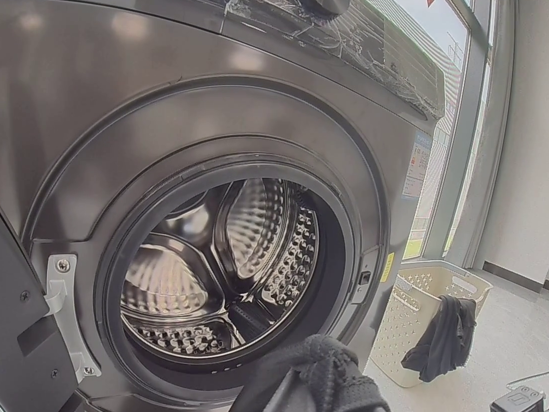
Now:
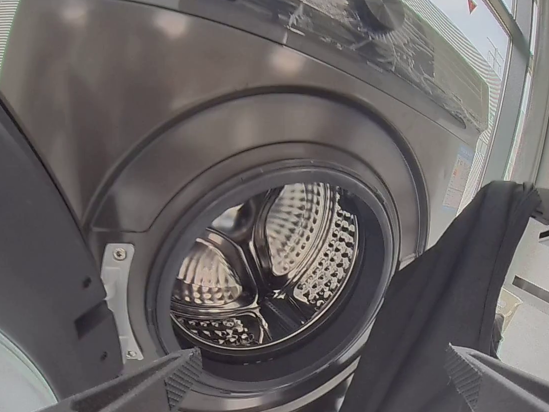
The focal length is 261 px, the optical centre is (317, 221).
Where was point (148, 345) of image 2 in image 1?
[105, 360]
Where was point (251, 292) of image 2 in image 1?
[218, 298]
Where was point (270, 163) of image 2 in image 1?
[213, 159]
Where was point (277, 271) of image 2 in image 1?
[242, 274]
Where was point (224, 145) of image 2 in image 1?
[164, 142]
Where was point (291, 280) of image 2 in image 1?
[258, 282]
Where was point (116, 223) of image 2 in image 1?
[59, 233]
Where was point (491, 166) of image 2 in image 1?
[454, 156]
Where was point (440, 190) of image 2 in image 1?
[399, 180]
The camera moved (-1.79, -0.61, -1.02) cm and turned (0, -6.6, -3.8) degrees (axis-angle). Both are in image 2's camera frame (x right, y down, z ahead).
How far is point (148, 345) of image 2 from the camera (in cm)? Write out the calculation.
Match in image 1: (105, 360)
Lens distortion: too large to triangulate
Estimated depth ≈ 21.9 cm
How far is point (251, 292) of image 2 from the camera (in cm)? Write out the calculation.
Match in image 1: (218, 298)
Lens distortion: too large to triangulate
Estimated depth ≈ 61.2 cm
